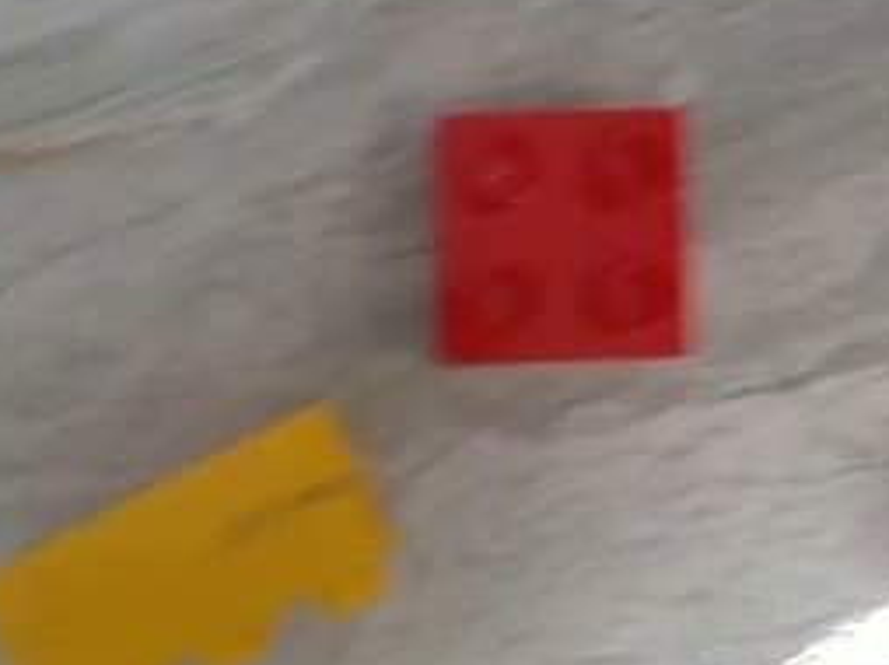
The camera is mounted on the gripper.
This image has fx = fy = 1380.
Suppose a toy car drives from the flat yellow-orange brick at pixel 183,568 straight to the photo's left side. Does it have to cross the middle of the photo? Answer: No.
Suppose a caption reads 'the red square four-stud brick at pixel 561,232 appears on the right side of the flat yellow-orange brick at pixel 183,568'. Is the caption in error? Answer: No.
